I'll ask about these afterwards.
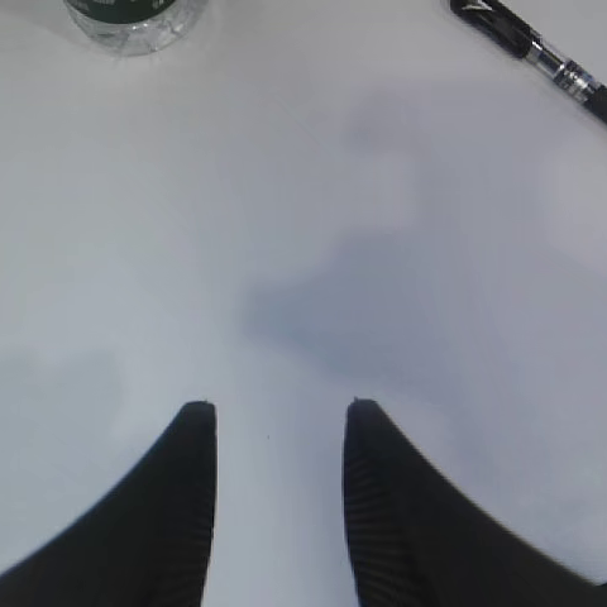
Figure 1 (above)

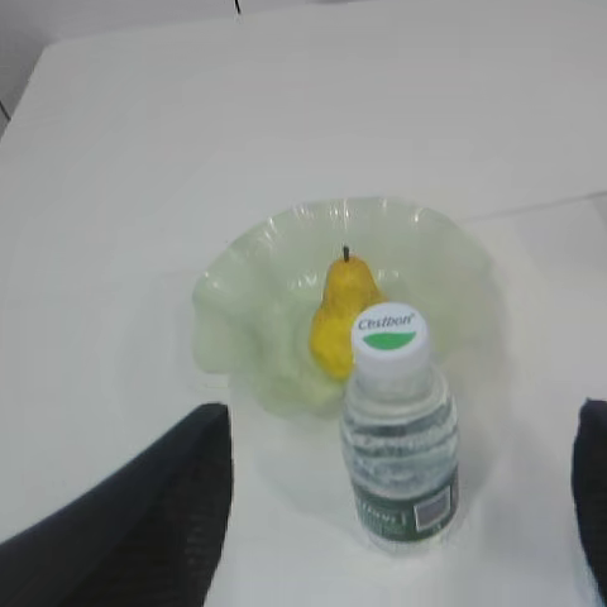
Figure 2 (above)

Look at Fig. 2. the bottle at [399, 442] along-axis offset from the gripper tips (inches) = 5.2
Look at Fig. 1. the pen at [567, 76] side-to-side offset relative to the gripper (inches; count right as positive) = 5.3
